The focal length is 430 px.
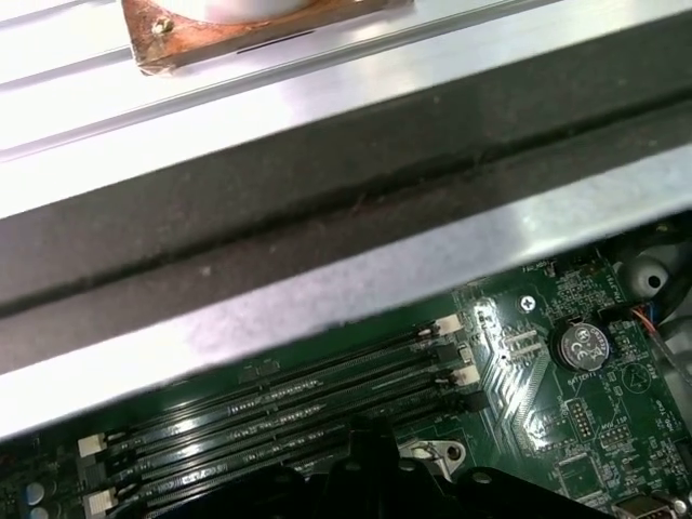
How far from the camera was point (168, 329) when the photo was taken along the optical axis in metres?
0.037

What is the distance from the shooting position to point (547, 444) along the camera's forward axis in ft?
0.574

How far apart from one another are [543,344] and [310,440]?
4.20 inches

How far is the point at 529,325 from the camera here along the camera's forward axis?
0.185 meters

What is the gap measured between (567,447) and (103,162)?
0.260 m

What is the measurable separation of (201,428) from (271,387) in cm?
3.3

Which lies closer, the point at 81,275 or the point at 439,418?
the point at 81,275

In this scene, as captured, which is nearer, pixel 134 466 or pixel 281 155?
pixel 281 155

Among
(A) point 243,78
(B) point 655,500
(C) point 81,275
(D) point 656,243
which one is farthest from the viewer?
(A) point 243,78

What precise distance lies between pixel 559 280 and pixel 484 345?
45 mm

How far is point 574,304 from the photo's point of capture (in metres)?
0.187

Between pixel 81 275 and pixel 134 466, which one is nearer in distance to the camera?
pixel 81 275

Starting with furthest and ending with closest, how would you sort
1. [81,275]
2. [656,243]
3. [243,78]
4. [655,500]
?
1. [243,78]
2. [656,243]
3. [655,500]
4. [81,275]

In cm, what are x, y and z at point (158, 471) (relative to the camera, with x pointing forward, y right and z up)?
(17.0, -7.6, -8.3)

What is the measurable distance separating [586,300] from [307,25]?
20.1 cm

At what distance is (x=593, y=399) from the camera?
17.9 cm

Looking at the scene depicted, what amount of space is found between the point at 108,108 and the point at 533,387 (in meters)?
0.254

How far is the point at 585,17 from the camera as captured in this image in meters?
0.242

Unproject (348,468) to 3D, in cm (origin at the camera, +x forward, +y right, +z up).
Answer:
(10.6, 0.1, -5.1)

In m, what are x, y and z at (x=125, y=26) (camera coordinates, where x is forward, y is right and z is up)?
(0.239, -0.125, 0.135)

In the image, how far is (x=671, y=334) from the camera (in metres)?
0.200

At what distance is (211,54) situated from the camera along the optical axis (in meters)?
0.232

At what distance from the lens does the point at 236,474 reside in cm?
17.2
